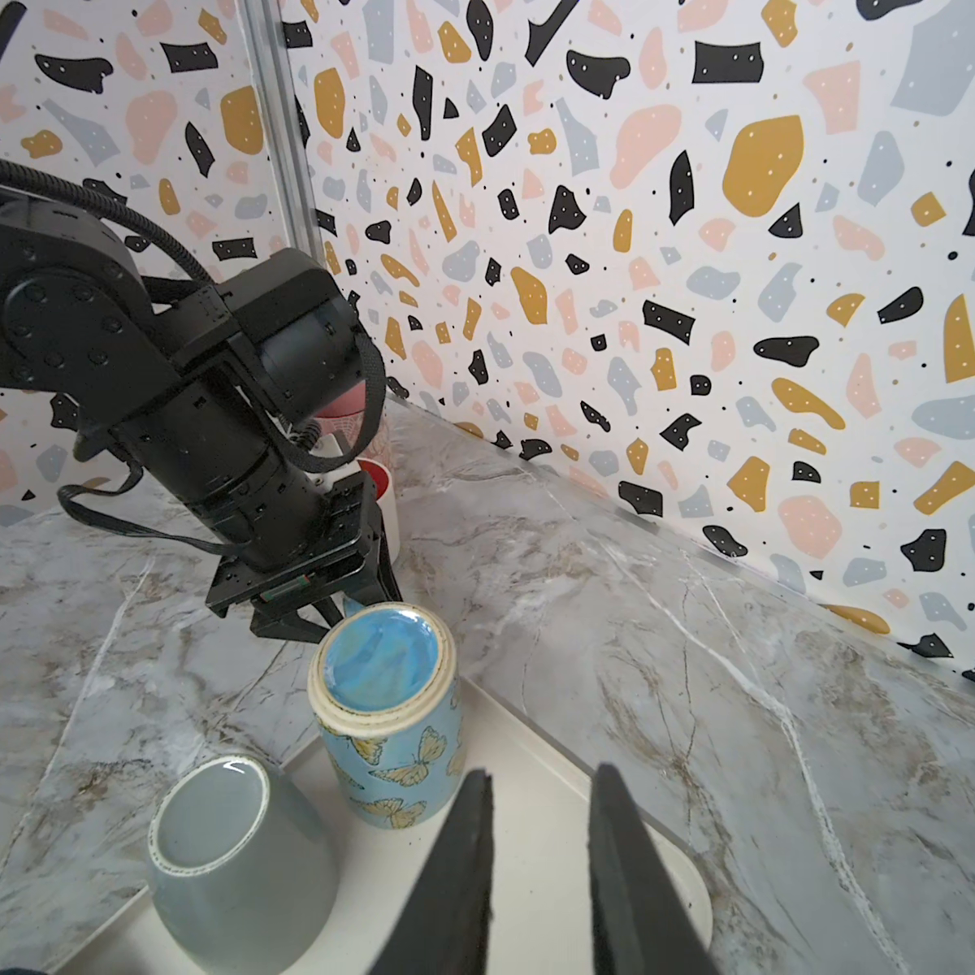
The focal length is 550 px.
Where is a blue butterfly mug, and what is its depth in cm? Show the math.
Location: (383, 665)
Endpoints: (375, 605), (397, 828)
Size in the image = √((397 - 375)² + (828 - 605)²) = 224 px
Physical size ≈ 13.4 cm
Depth = focal length · physical size / size in the image = 550 · 13.4 / 224 = 32.9 cm
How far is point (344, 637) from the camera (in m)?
0.321
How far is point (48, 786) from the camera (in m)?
0.366
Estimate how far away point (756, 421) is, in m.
0.507
